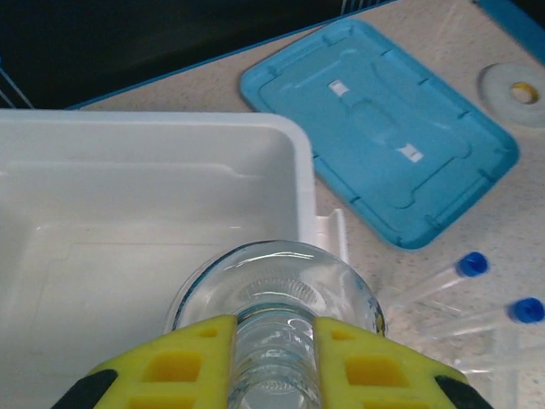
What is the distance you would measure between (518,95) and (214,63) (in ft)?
1.484

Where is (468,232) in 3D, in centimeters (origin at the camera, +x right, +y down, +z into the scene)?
(23.7, 3.3, 42.0)

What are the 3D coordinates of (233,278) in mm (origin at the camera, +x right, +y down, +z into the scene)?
(-13, 24, 112)

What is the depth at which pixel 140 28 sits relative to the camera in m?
0.452

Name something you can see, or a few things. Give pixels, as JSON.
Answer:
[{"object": "round clear glass vessel", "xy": [279, 279]}]

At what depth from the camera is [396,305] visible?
14.84 inches

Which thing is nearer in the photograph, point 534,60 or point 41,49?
point 41,49

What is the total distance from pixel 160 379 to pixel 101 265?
1.169 ft

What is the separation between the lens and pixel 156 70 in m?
0.515

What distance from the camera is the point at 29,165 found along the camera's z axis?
301 millimetres

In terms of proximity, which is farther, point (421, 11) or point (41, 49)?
point (421, 11)

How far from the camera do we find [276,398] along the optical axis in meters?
0.090

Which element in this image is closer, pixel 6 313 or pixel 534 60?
pixel 6 313

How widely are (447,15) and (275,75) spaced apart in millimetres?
328

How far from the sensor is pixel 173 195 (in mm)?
348

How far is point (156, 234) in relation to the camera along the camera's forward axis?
1.306 ft

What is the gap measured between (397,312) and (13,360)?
39.6 centimetres

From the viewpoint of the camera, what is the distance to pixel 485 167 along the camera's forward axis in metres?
0.454
